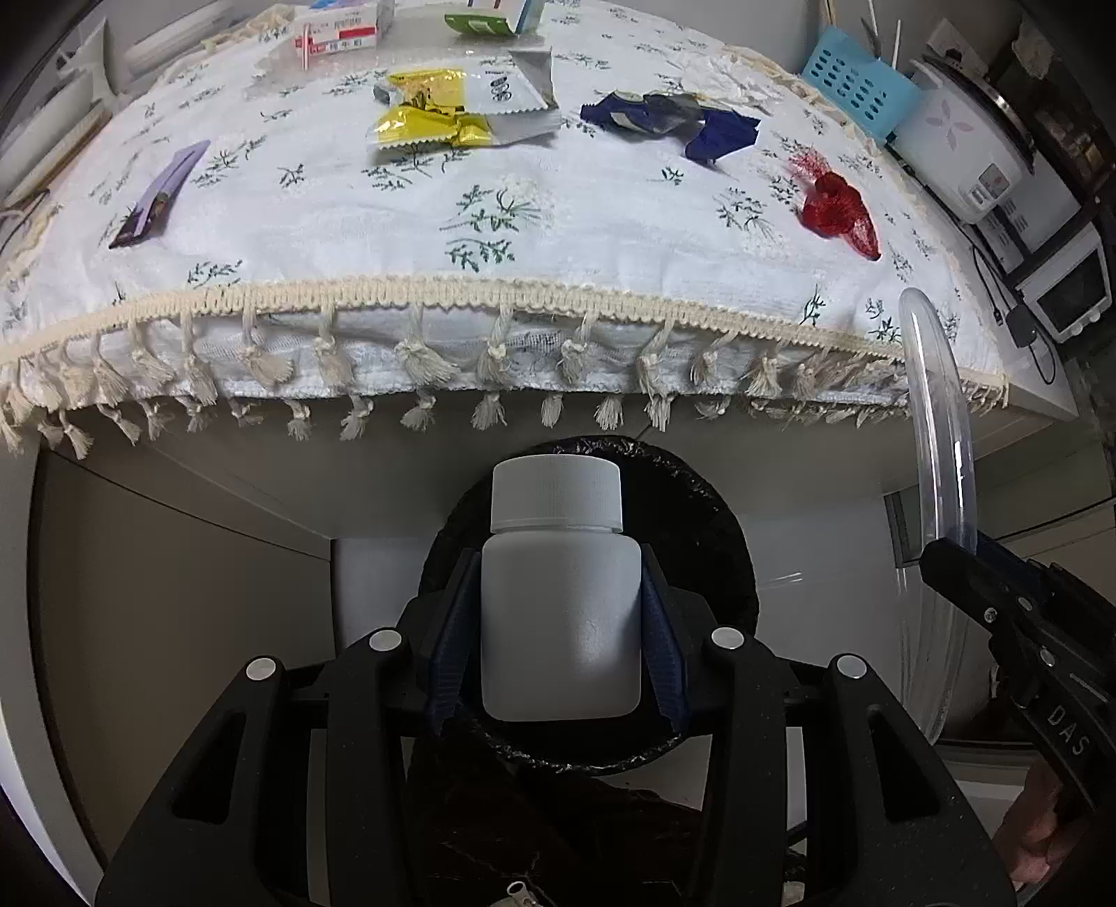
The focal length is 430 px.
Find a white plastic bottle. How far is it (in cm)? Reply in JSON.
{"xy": [559, 615], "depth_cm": 9.5}
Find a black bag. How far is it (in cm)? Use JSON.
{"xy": [725, 550], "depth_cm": 35.8}
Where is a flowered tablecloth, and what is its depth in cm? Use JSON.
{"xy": [487, 265], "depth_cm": 13.1}
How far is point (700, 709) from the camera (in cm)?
6.3
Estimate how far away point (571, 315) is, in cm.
14.3
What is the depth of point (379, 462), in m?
0.354
